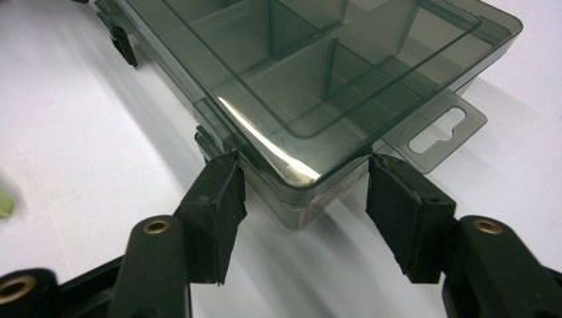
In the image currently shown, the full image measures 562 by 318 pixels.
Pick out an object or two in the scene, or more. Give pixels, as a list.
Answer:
- box (318,73)

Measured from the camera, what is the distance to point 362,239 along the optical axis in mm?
122

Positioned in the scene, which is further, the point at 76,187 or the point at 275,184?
the point at 76,187

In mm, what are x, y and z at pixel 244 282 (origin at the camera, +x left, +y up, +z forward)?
(14, -49, 113)

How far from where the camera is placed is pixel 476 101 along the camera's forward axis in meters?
0.164

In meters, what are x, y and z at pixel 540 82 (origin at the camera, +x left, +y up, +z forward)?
(-0.155, 0.045, 0.171)

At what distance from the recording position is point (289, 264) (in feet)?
0.382

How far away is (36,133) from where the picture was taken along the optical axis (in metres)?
0.154

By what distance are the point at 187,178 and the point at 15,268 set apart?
0.247 feet

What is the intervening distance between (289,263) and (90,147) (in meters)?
0.117

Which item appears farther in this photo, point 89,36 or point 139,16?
point 89,36

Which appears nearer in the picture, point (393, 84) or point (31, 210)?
point (393, 84)

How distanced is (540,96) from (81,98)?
266 mm

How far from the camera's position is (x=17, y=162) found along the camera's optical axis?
0.472 ft

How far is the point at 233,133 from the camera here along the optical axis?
100 mm

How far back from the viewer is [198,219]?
0.067 m

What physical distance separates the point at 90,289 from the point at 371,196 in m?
0.077

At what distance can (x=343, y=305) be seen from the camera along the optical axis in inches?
4.26
